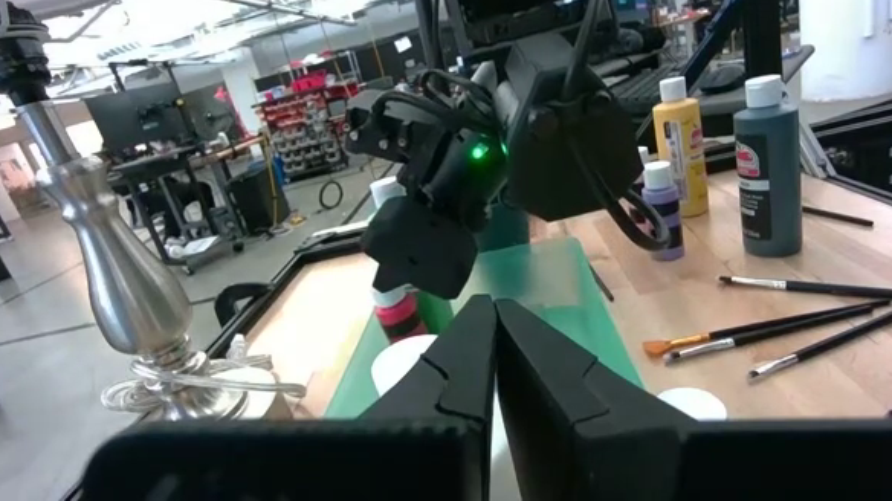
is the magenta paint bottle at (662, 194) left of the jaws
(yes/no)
No.
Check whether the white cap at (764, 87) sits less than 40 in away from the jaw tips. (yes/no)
Yes.
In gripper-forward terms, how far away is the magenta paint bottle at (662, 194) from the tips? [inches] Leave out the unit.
14.9
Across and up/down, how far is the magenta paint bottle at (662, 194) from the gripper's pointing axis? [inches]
8.0 to the right / 3.1 down
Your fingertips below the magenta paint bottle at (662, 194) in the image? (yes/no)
Yes.
